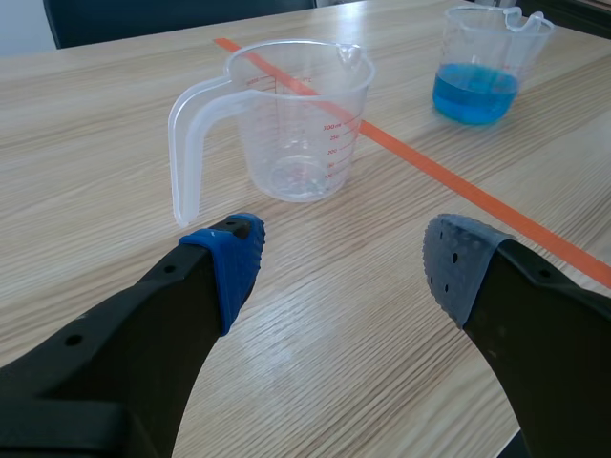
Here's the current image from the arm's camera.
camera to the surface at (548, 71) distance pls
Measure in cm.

Close to 48.7 cm.

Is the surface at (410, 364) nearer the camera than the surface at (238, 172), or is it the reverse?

The surface at (410, 364) is nearer the lens.

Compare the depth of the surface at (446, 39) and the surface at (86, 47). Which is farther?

The surface at (86, 47) lies farther out.

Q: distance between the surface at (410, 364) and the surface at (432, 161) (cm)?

19.1 cm

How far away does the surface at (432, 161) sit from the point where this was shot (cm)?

I'd estimate 31.9 cm.

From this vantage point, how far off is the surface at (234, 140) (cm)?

The camera is 33.4 cm from the surface at (234, 140).

